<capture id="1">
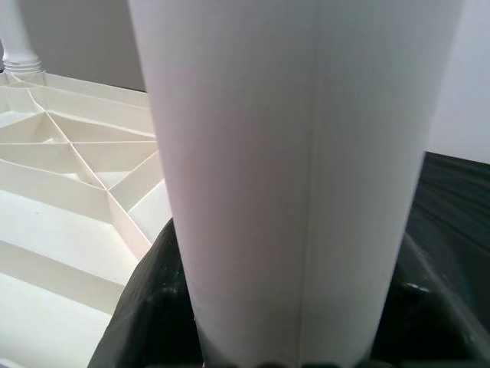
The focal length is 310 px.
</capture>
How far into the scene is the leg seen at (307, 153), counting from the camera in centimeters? 4.9
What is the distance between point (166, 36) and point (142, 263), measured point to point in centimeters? 4.5
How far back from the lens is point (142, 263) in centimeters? 6.6
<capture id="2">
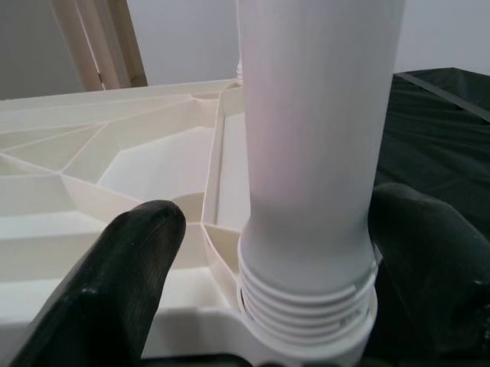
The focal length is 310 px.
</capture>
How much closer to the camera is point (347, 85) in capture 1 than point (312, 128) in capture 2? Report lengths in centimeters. 2.2
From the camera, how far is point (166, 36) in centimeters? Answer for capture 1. 4.9
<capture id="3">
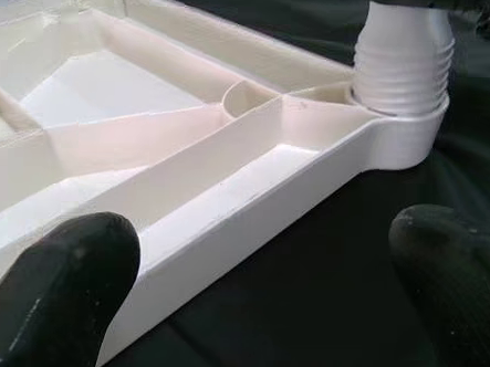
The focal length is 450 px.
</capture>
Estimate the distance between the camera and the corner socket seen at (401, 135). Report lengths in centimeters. 21.3
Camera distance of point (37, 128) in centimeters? 21.9
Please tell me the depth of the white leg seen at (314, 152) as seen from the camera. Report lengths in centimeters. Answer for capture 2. 6.9
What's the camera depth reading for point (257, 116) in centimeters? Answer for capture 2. 7.2
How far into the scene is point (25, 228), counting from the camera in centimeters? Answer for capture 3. 19.7
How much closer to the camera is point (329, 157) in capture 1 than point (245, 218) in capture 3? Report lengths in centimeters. 12.5
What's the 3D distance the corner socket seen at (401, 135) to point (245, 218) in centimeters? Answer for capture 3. 9.0
